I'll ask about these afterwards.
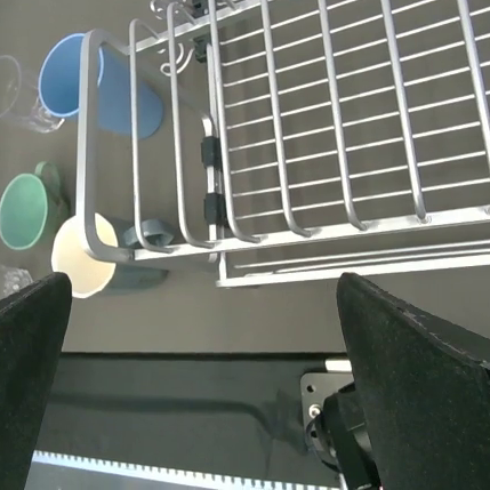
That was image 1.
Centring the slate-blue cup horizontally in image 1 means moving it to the right.
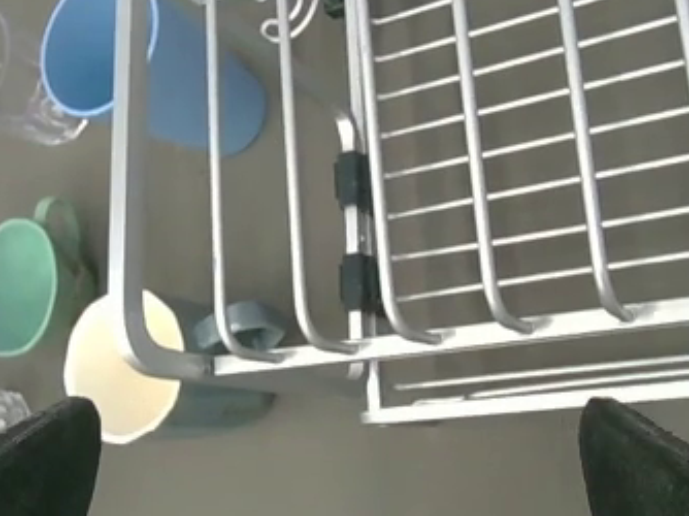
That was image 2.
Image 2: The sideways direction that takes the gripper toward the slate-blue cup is left.
